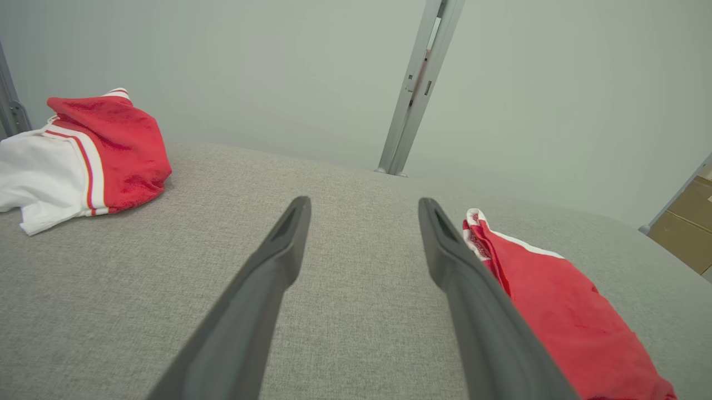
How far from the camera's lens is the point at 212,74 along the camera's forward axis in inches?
25.42

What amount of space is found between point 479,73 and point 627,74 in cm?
40.0

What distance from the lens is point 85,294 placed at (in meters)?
0.188

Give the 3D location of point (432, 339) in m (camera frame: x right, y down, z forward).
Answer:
(0.063, 0.122, 0.217)

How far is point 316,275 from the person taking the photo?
0.245 metres

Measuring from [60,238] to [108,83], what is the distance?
2.082 ft

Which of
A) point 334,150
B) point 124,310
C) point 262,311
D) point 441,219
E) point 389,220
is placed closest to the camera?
point 262,311

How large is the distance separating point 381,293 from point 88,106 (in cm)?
37.1

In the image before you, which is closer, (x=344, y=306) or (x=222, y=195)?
(x=344, y=306)

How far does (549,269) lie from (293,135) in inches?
24.81

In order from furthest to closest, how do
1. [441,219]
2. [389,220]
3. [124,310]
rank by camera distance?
[389,220] → [124,310] → [441,219]

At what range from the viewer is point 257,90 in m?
0.667

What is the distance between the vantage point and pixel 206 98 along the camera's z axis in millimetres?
674

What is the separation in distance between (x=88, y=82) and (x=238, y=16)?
429 mm

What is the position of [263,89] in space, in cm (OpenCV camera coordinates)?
(-22.5, -24.9, 66.7)

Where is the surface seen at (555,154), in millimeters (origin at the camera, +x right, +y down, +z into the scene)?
(589, -105, 778)

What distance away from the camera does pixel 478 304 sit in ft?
0.211

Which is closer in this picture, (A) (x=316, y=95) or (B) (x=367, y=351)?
(B) (x=367, y=351)

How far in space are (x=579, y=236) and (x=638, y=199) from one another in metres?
0.742

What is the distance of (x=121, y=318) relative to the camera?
18.0cm

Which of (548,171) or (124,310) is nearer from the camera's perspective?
(124,310)

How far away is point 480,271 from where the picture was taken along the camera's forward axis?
7.2 centimetres

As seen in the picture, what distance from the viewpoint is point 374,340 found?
0.207 m
